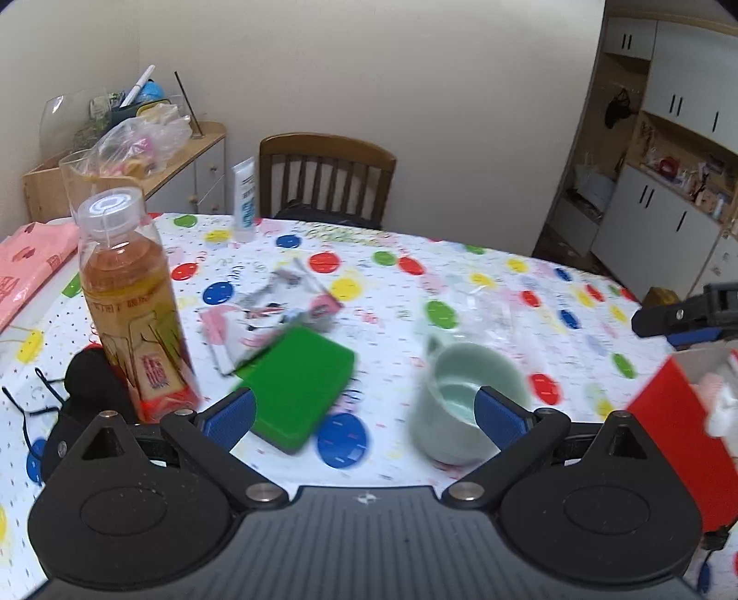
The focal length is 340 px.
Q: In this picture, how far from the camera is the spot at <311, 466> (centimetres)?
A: 24.9 centimetres
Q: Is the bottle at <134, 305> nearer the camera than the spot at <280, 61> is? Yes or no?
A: yes
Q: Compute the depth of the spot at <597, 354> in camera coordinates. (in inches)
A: 16.3 inches
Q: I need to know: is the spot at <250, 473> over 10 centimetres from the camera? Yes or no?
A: no
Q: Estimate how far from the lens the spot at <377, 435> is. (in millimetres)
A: 282 millimetres
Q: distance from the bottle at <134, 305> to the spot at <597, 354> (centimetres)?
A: 53.5 centimetres
